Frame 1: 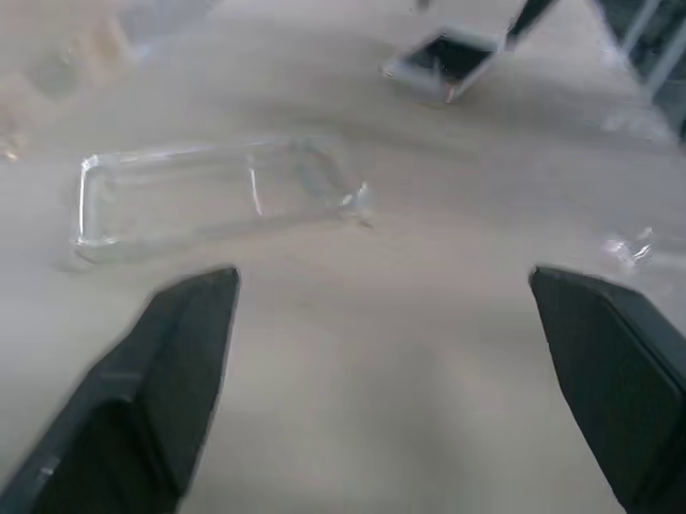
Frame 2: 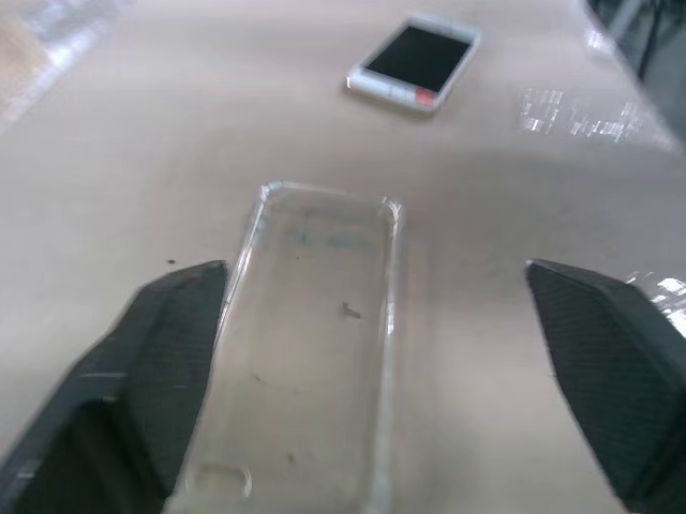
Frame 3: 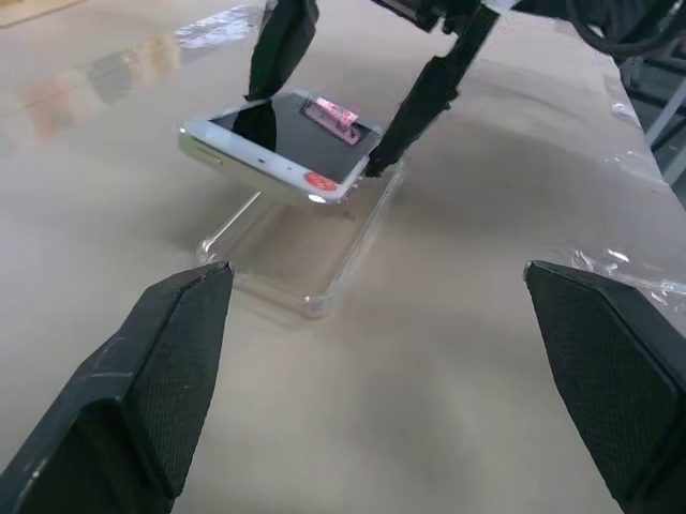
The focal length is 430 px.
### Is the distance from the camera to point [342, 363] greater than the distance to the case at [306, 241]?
no

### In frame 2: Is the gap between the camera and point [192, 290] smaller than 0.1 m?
yes

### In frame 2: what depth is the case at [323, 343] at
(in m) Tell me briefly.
About 0.142 m from the camera.

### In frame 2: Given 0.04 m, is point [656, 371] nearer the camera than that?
no

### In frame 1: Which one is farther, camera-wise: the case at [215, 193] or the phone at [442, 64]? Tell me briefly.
The phone is more distant.

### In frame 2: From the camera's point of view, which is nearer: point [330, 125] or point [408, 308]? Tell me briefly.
The closer one is point [408, 308].

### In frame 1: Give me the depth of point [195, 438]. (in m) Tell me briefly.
Depth: 0.073 m.

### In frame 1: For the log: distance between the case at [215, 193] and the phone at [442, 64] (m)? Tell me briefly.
Straight line: 0.186 m.

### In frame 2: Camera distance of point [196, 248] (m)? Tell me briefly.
Its depth is about 0.163 m.

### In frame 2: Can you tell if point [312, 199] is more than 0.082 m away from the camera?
yes

